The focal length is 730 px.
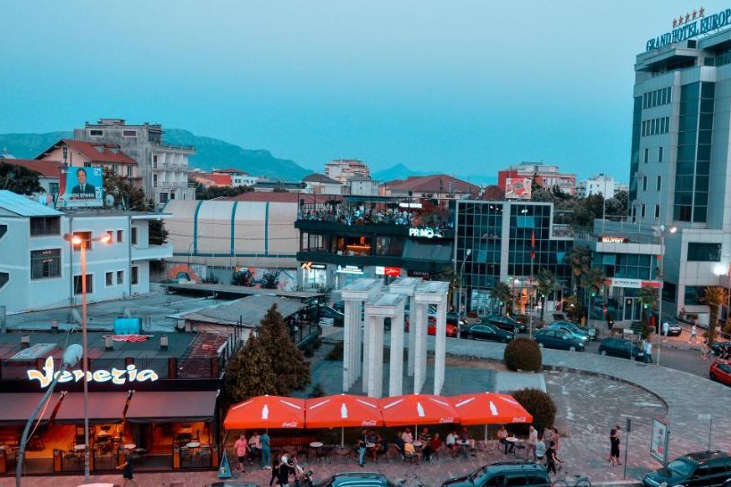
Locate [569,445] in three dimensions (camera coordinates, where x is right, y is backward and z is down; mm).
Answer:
(7651, -26403, 7579)

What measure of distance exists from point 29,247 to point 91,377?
63.6ft

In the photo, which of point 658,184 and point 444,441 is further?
point 658,184

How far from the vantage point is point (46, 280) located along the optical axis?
4303cm

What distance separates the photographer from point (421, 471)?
24.2m

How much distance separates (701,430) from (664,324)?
80.1 ft

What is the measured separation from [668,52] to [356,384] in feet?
161

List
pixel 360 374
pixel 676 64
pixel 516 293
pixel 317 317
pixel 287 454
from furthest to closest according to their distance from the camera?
pixel 676 64 → pixel 516 293 → pixel 317 317 → pixel 360 374 → pixel 287 454

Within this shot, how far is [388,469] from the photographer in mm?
24397

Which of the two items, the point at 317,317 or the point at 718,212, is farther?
the point at 718,212

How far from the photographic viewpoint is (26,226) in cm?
4186

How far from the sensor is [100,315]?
37.8 meters

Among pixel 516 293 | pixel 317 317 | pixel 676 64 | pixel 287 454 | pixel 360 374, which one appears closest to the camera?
pixel 287 454

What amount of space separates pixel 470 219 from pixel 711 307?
63.3 ft

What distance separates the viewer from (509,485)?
2087 cm

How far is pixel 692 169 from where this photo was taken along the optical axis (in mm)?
60125

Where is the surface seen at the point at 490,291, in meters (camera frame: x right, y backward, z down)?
(9.97, -57.18, 3.81)

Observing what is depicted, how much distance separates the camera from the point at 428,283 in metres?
35.1

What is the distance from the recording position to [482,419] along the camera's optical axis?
24.6m

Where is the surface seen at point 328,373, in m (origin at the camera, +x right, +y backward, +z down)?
(-1.76, -35.09, 6.25)

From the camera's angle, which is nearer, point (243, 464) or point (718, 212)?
point (243, 464)

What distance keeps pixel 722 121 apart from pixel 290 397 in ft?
152

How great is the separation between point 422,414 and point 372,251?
38.8m
